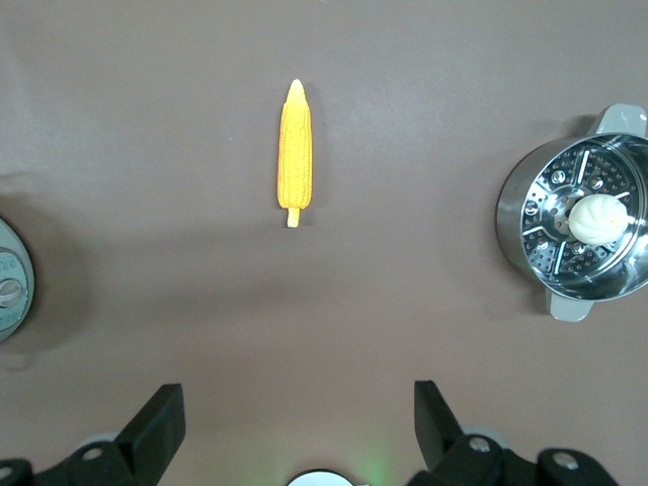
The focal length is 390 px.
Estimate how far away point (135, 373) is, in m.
0.657
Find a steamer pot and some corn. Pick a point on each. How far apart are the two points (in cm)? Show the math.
Steamer pot: at (559, 261), depth ≈ 61.3 cm
Corn: at (295, 152), depth ≈ 54.6 cm
Offset across the image ≈ 43.9 cm
Depth offset = 61.3 - 54.6 = 6.7 cm
Distance = √(offset across the image² + depth offset²) = √(43.9² + 6.7²) = 44.4 cm
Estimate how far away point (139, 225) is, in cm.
60.7
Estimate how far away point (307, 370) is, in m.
0.656
